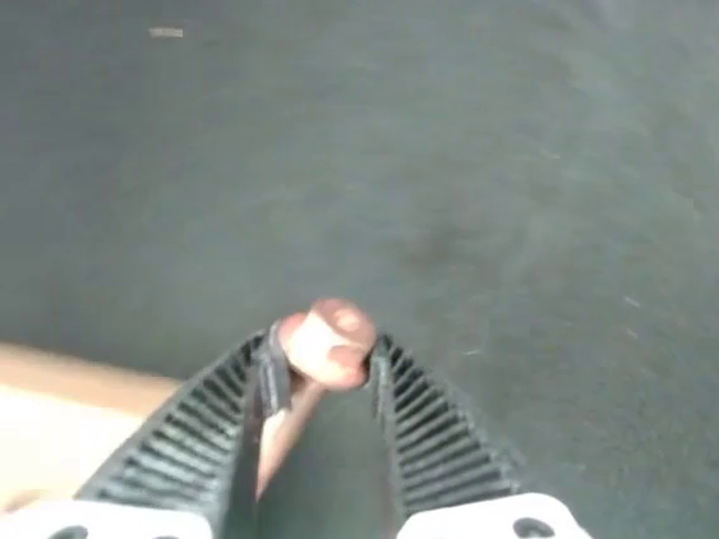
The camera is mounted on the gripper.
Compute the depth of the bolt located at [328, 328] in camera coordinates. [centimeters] about 12.1 cm
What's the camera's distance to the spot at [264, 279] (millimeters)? about 181 mm
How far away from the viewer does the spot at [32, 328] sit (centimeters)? about 19.5 cm
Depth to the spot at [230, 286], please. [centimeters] about 18.3 cm
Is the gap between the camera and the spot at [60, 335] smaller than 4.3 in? no
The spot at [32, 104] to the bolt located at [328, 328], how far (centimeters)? about 14.3 cm
